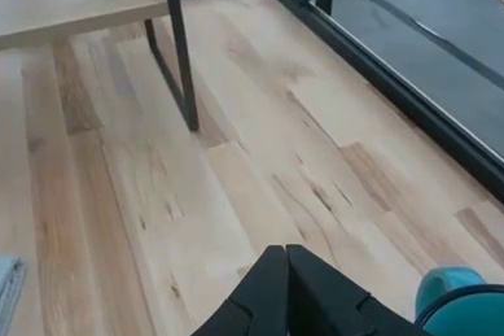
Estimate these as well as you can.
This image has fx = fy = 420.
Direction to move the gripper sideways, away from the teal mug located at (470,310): left.
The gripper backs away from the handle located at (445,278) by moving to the left.
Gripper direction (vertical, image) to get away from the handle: up.
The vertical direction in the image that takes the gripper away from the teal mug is up.
